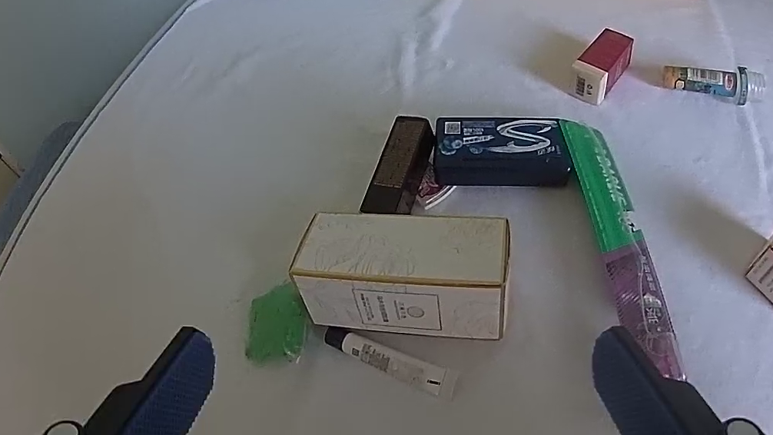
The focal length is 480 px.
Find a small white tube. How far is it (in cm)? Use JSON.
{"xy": [393, 364], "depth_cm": 24.7}
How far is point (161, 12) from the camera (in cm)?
69.1
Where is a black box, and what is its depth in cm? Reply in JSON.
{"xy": [396, 175], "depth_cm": 29.3}
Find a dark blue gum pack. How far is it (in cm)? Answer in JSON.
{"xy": [501, 151], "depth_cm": 29.9}
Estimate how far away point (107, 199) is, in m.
0.38
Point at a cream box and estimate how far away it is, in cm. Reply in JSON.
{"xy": [403, 280], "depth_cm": 22.7}
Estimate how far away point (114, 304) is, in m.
0.32
